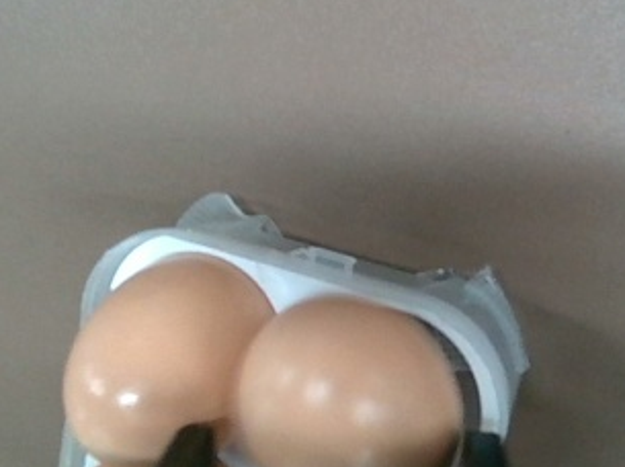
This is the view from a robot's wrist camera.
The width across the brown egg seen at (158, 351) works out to 3 centimetres.
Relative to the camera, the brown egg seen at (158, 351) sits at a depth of 16 centimetres.
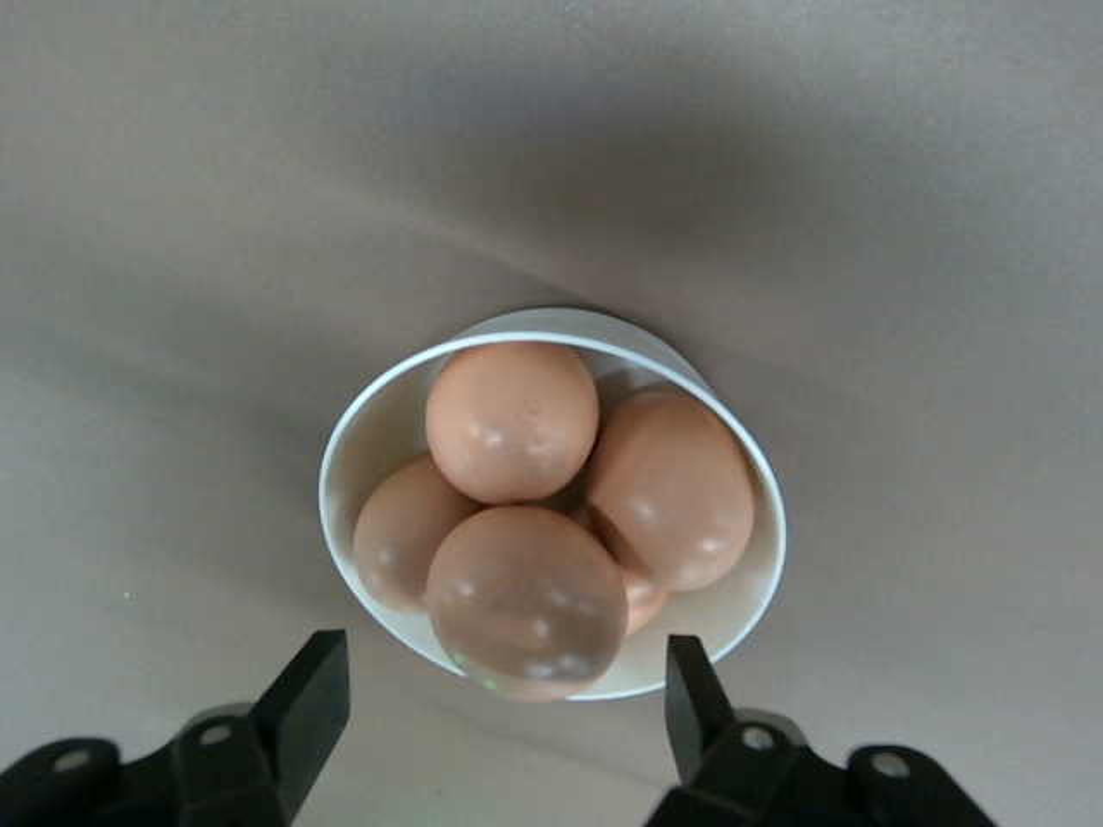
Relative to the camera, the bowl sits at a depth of 18 centimetres.
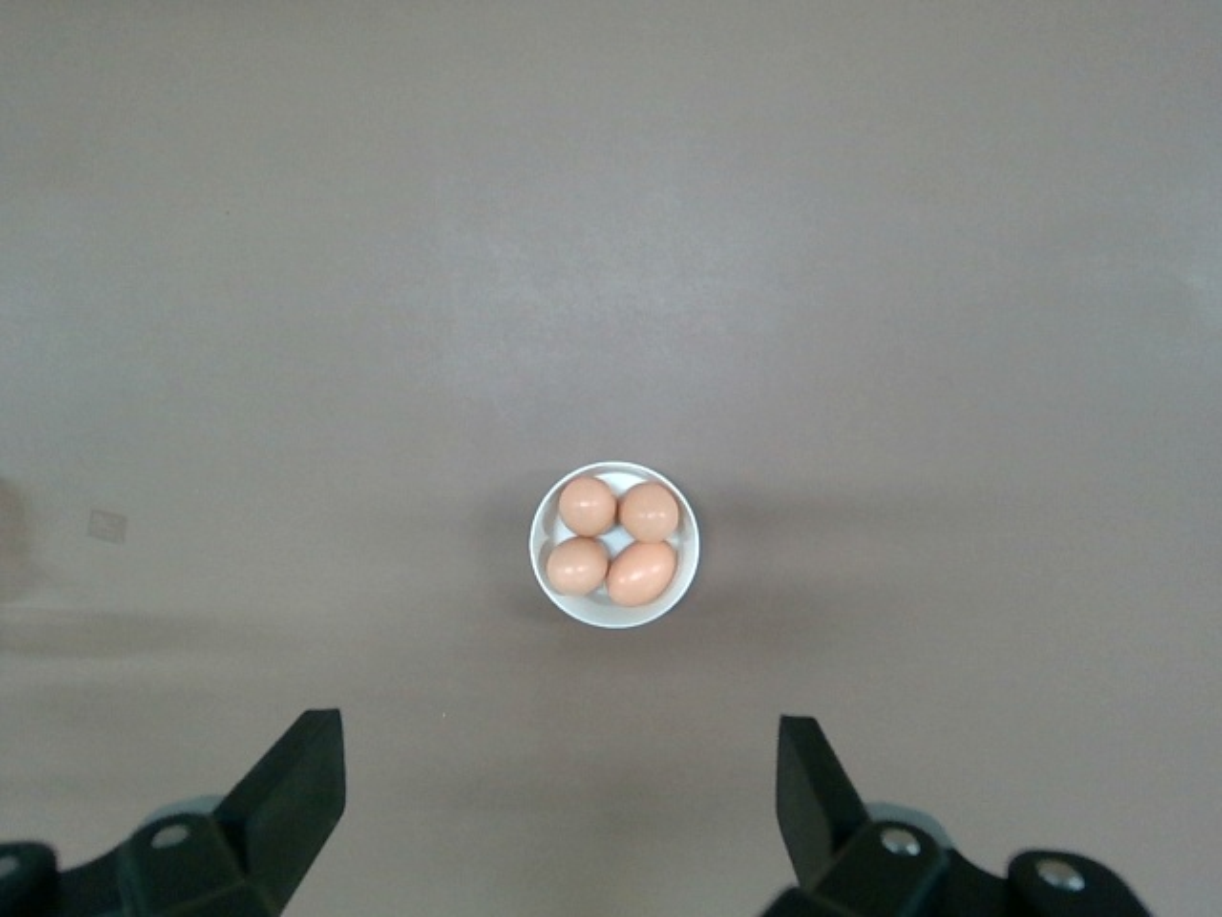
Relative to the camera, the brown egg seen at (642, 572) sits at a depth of 52 centimetres.
